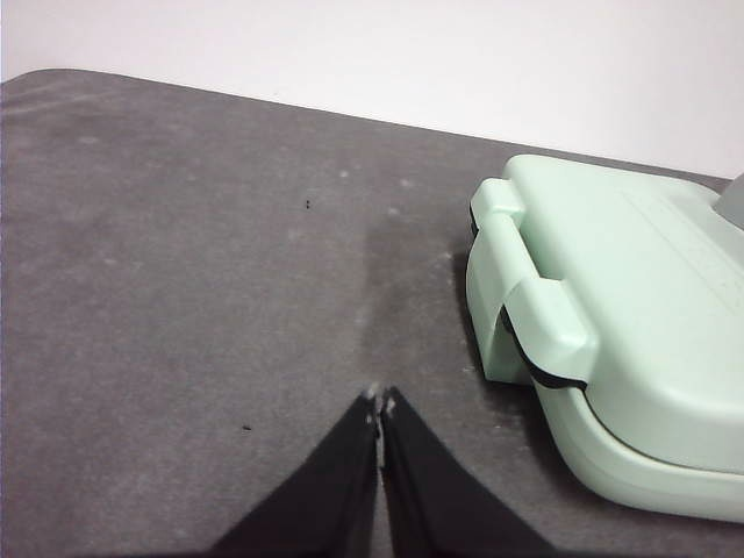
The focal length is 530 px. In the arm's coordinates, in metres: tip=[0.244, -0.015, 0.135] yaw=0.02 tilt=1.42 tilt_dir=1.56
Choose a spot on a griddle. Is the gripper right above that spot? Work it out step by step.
Griddle: pixel (616, 337)
Where the gripper would land: below the picture
Error right in the picture ≈ 0.100 m
Error up in the picture ≈ 0.083 m
Picture right, in the arm's axes = (cos(yaw), sin(yaw)) = (cos(0.02), sin(0.02)) = (1.000, 0.020)
Picture up, in the arm's axes = (-sin(yaw), cos(yaw)) = (-0.020, 1.000)
Move = error right · picture right + error up · picture up = 0.100 · (1.000, 0.020) + 0.083 · (-0.020, 1.000) = (0.098, 0.085) m
New position = tip + move = (0.244, -0.015) + (0.098, 0.085) = (0.342, 0.070) m
Length of the move = √(0.098² + 0.085²) = 0.130 m
Lined up (within 0.02 m)? 0.130 ≥ 0.02, so no
